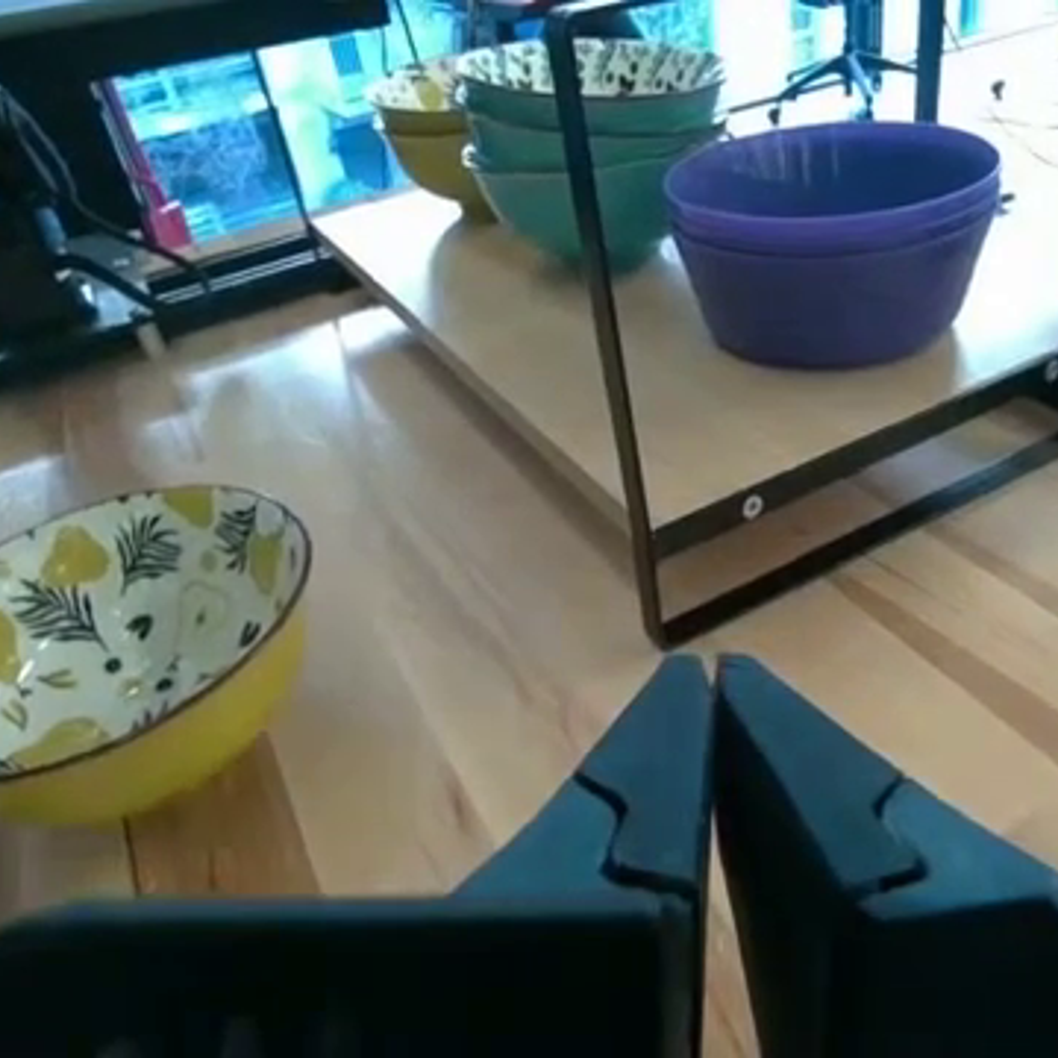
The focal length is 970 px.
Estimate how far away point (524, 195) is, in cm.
39.3
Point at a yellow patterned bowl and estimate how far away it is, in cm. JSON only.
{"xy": [110, 633], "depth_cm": 29.9}
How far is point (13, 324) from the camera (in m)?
0.528
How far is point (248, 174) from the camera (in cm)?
316.6
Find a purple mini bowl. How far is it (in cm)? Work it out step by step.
Position in the image: (827, 312)
Edges: (701, 302), (968, 287)
Span in the image = √((968 - 701)² + (302 - 287)²) = 267 px
True span ≈ 9.1 cm
Depth = focal length · true span / span in the image = 970 · 9.1 / 267 = 33.1 cm
